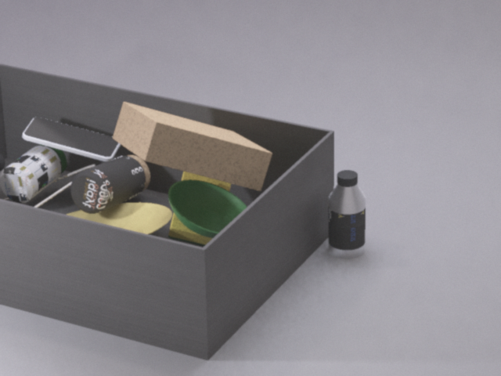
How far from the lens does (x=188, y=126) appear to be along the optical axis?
97.82 inches

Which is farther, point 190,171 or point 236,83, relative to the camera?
point 236,83

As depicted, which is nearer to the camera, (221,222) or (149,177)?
(221,222)

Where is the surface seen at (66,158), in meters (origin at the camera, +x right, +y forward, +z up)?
(-0.289, 2.741, 0.046)

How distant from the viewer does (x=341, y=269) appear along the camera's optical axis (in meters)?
2.559

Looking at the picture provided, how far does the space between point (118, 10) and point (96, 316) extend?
3.987ft

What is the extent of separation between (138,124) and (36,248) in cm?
23.1

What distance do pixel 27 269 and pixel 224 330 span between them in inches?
11.53

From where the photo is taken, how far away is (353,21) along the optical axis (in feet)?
11.237

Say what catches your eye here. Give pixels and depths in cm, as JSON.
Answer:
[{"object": "bowl", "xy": [203, 206], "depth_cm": 256.6}, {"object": "phone", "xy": [71, 139], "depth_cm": 271.6}]

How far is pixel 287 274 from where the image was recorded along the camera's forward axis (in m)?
2.532

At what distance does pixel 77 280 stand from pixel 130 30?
109.4 cm

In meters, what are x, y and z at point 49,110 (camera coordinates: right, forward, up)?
(-0.324, 2.817, 0.124)

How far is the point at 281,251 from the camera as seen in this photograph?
2494 millimetres

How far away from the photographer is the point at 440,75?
3.183m

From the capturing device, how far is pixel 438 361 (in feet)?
7.658

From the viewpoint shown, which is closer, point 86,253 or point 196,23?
point 86,253

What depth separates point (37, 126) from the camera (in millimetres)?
2729
